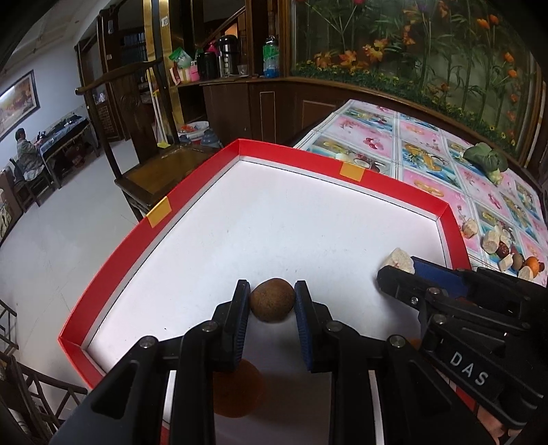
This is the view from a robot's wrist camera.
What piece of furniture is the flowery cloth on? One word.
Table
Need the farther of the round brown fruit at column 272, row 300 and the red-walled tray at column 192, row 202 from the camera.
the red-walled tray
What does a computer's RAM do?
Temporarily stores data in use
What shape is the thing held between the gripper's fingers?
It is round, like a small ball.
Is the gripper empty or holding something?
It is holding a small brown object.
